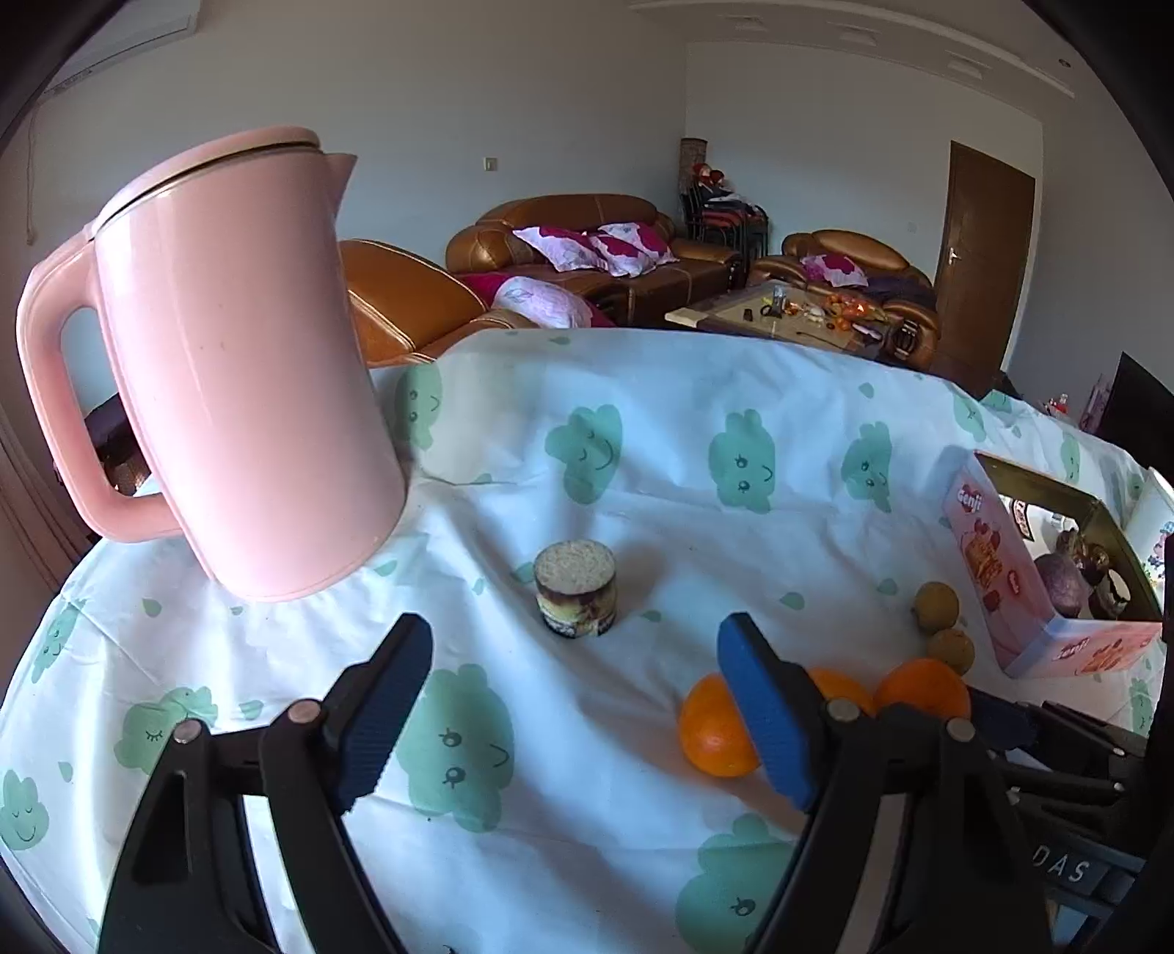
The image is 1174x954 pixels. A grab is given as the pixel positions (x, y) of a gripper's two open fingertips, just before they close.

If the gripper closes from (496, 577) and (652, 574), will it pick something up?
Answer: Yes

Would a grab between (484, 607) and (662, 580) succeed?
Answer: Yes

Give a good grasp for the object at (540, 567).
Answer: [[511, 595], [638, 593]]

